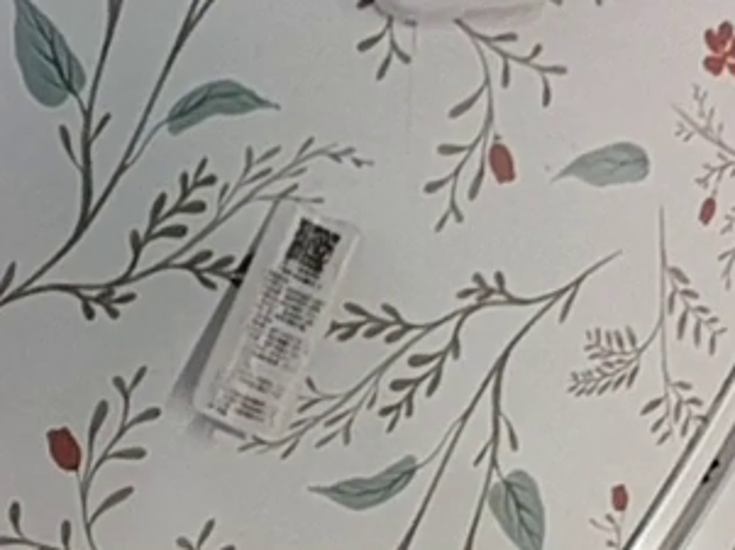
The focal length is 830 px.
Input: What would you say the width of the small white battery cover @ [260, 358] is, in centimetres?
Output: About 2.3 centimetres across.
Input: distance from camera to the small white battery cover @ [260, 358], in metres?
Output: It's roughly 0.203 metres from the lens.
